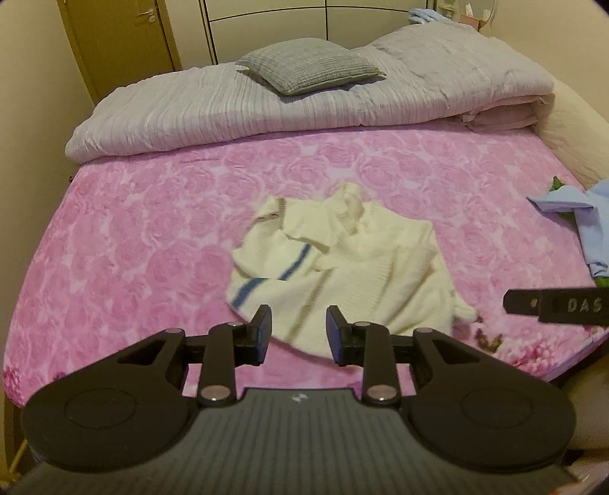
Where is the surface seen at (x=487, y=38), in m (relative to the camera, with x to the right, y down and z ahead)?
(0.886, -0.981, 0.847)

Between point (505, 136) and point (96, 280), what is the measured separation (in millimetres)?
1453

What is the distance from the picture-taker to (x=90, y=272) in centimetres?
59.1

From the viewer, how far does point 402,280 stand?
1.483 feet

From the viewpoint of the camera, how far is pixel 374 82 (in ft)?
2.894

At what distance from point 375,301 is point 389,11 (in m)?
2.260

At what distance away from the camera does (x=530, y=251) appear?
0.557 metres

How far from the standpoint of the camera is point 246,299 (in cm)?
48.7

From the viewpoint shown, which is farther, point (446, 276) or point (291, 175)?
point (291, 175)

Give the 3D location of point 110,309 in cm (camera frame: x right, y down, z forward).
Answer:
(-42.7, 14.4, 52.8)

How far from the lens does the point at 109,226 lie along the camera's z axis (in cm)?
68.7

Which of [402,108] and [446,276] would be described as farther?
[402,108]

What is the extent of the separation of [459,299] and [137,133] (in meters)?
1.035

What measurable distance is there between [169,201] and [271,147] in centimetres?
34.7

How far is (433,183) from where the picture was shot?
71.9cm

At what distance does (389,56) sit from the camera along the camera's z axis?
1022 millimetres

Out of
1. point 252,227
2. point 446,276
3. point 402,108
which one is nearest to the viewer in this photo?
point 446,276

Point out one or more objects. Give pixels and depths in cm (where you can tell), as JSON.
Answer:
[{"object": "folded grey quilt", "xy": [305, 103], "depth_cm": 81.6}, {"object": "grey cushion", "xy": [308, 65], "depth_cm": 82.2}, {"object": "door", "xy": [118, 42], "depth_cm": 140.7}, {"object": "pink rose-patterned bed", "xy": [152, 229], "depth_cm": 67.7}, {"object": "light blue garment", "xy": [586, 217]}, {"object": "cream knit sweater", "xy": [343, 259]}]
